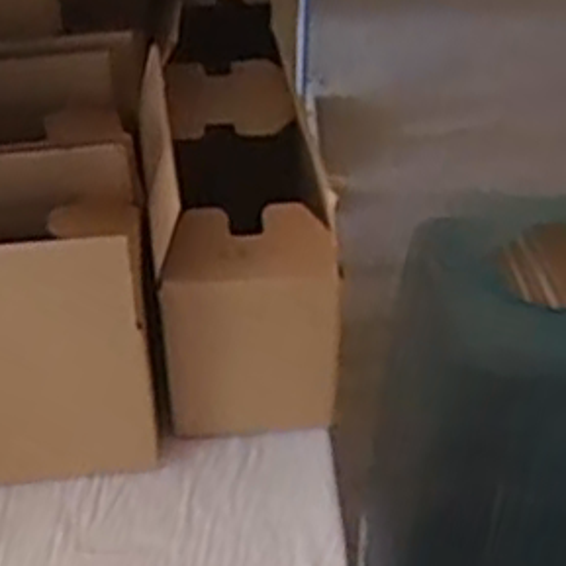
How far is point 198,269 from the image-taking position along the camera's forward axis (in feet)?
2.627

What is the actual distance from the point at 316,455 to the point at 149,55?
0.362 metres

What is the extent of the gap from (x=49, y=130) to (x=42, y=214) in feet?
0.496

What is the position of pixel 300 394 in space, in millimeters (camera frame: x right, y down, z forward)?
(14, 87, 857)

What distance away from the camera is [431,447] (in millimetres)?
1283

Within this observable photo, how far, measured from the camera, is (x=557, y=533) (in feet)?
4.347

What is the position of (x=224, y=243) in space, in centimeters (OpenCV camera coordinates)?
(-4.3, -2.8, 80.6)

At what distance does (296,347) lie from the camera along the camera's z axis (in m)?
0.829

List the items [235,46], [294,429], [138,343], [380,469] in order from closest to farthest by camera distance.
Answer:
1. [138,343]
2. [294,429]
3. [235,46]
4. [380,469]

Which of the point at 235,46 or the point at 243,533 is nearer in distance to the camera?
the point at 243,533

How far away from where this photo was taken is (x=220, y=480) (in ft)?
2.815

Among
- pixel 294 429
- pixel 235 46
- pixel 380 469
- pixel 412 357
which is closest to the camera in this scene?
pixel 294 429

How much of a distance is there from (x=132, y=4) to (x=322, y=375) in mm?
449

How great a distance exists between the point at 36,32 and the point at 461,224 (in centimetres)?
59.7

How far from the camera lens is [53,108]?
3.113ft

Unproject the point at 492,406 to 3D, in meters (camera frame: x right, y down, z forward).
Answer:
(0.229, 0.136, 1.219)

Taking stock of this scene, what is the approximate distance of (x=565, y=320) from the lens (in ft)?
3.768

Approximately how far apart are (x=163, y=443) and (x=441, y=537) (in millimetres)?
619

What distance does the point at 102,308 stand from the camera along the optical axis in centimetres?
75.1

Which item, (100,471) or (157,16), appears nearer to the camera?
(100,471)

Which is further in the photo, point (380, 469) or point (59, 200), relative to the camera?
point (380, 469)

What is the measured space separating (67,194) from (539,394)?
595mm

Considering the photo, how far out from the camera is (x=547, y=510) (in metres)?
1.303
